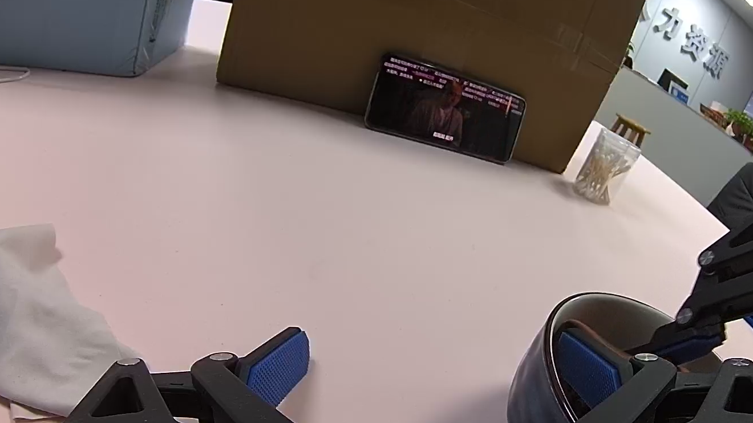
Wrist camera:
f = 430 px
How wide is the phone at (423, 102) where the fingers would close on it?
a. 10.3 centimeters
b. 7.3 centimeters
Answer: b.
